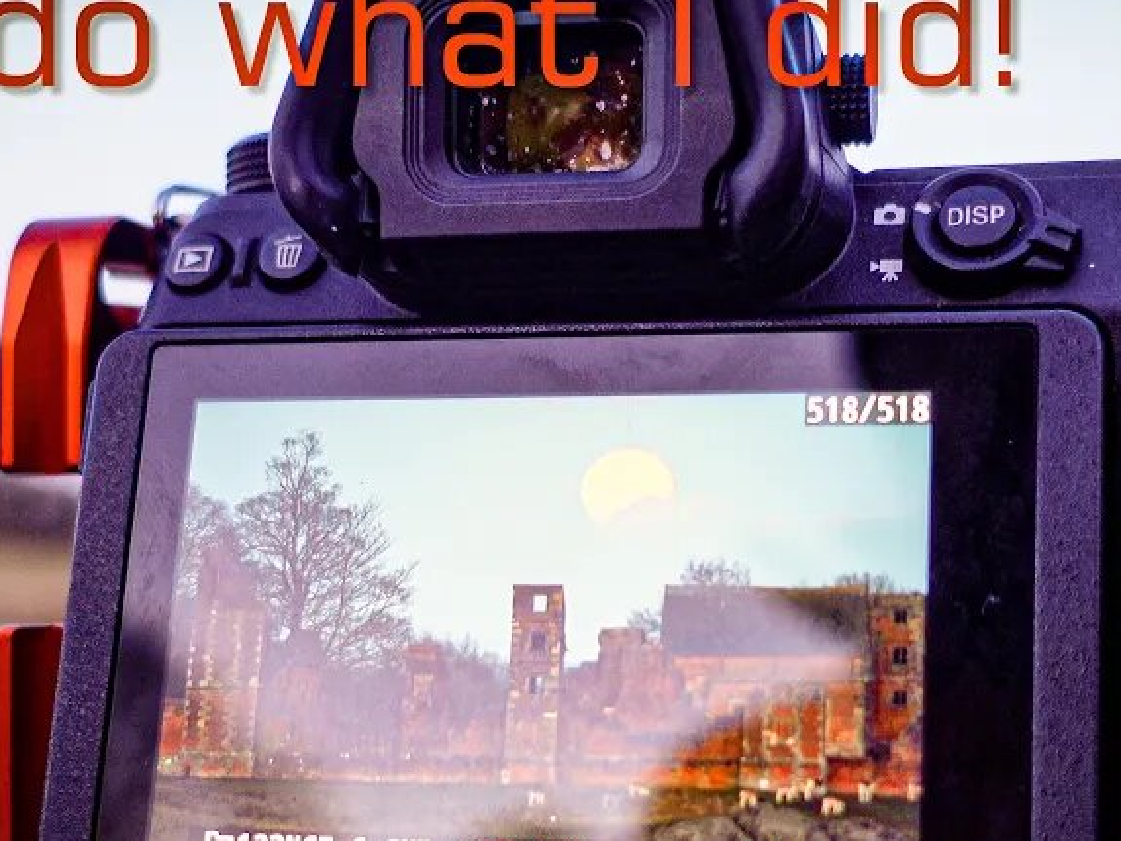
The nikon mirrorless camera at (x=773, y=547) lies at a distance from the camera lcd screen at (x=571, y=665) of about 20 mm.
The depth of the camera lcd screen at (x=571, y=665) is 153 mm.
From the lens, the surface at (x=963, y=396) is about 155 mm away.
